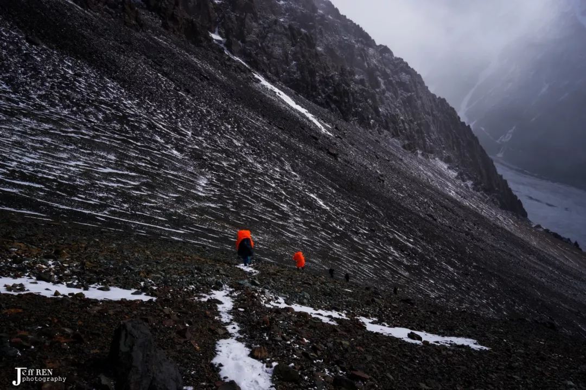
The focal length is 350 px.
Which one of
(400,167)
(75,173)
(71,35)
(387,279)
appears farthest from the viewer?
(400,167)

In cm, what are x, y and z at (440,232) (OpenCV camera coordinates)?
(1703, 430, 4025)

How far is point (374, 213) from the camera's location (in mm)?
35594

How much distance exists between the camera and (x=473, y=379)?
8781 mm

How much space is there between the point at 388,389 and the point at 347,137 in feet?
189

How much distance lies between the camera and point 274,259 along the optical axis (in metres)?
17.4

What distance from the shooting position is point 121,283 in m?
8.23

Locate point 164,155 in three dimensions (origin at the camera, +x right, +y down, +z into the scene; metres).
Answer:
(-9.28, -2.87, 25.06)

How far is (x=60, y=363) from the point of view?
4770 millimetres

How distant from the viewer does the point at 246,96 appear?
161 feet

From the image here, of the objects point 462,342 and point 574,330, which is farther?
point 574,330

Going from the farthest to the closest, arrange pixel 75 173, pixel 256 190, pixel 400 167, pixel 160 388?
1. pixel 400 167
2. pixel 256 190
3. pixel 75 173
4. pixel 160 388

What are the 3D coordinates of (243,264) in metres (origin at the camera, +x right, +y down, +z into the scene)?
(-1.95, 2.74, 13.79)

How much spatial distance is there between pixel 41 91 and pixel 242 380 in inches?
1086

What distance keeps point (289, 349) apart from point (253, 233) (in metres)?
13.3

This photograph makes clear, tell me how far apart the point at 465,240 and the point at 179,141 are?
3498 centimetres

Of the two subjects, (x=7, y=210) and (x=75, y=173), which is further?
(x=75, y=173)

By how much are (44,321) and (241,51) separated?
249 feet

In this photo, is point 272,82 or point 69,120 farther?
point 272,82

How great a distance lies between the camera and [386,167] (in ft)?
187

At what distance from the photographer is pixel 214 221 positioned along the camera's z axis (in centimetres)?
1939

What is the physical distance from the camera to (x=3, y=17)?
30688 mm

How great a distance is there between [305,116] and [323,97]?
23.1m
